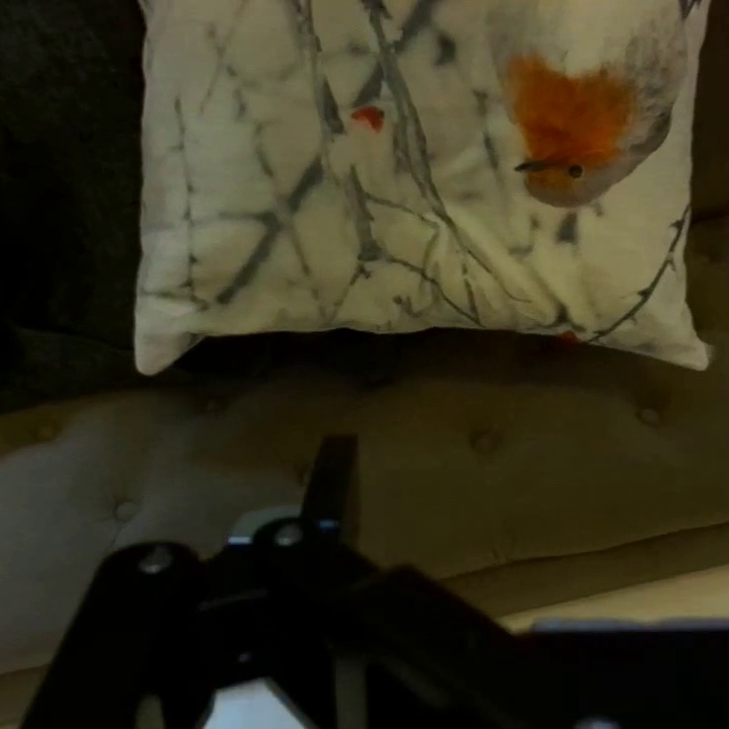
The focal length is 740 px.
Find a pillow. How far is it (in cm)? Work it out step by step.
Location: (419, 153)
Edge pixels: (143, 187), (688, 185)
Span in pixels = √((688 − 143)² + (187 − 185)²) = 545 px
Actual span ≈ 39.2 cm
Depth = focal length × actual span ÷ span in pixels = 740 × 39.2 ÷ 545 = 53.2 cm
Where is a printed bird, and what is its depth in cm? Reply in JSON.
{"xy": [590, 54], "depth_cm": 48.6}
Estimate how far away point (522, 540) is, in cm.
62.7
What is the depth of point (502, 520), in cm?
63.3
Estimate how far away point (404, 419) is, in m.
0.685
